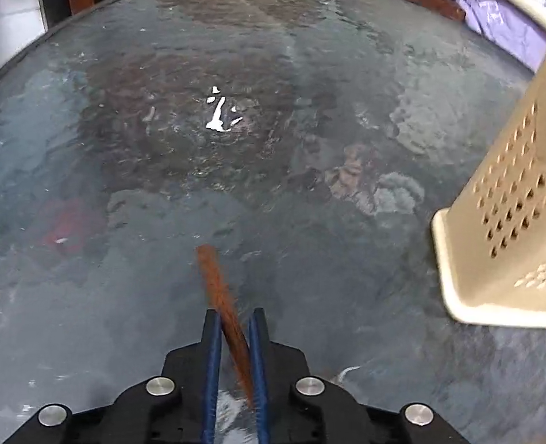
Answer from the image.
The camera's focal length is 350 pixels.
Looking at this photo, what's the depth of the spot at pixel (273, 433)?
I'd say 66 millimeters.
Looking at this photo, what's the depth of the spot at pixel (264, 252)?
I'd say 152 millimeters.
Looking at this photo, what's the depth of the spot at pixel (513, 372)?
I'd say 140 millimeters.
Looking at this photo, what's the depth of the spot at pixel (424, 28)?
I'd say 361 millimeters.
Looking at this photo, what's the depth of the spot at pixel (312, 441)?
I'd say 64 millimeters.
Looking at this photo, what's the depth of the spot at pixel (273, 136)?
I'd say 193 millimeters.
